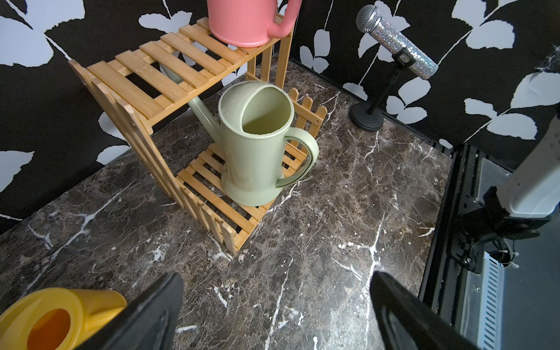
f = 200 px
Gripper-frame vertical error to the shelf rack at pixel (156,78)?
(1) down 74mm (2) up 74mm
(2)
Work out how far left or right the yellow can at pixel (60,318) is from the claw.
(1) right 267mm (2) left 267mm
(2)
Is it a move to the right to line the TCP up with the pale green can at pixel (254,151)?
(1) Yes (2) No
(2)
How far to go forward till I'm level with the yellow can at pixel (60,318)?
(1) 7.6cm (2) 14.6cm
(1)
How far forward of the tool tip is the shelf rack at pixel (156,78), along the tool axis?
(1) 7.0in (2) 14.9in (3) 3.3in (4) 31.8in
(1)
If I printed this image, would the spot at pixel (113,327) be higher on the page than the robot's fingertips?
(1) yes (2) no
(2)
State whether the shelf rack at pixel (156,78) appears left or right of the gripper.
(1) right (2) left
(2)
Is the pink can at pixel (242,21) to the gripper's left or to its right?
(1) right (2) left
(2)
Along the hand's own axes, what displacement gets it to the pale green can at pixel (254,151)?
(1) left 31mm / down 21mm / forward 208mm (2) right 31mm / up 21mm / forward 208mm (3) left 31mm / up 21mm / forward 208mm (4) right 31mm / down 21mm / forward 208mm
(1)
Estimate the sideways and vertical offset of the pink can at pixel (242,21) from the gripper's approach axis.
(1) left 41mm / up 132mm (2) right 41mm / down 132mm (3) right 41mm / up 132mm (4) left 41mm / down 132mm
(1)
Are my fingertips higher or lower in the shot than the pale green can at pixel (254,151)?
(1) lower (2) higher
(1)
